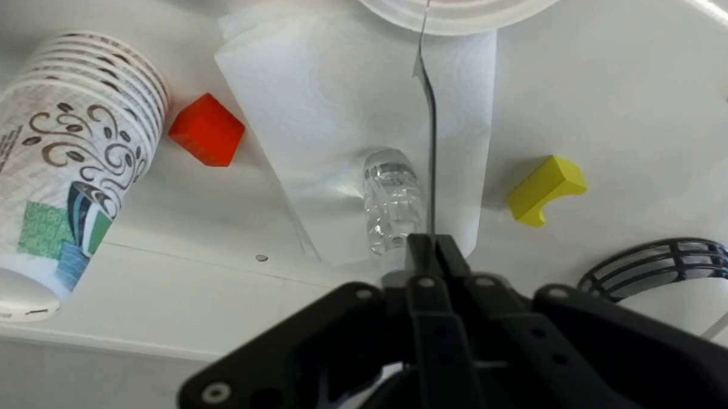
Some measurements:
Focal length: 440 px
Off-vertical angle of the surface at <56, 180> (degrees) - 6 deg
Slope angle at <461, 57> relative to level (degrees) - 11 deg
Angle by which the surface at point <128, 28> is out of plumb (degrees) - 90 deg
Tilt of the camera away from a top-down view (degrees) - 49 deg
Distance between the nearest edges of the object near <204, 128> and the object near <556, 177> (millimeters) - 246 millimetres
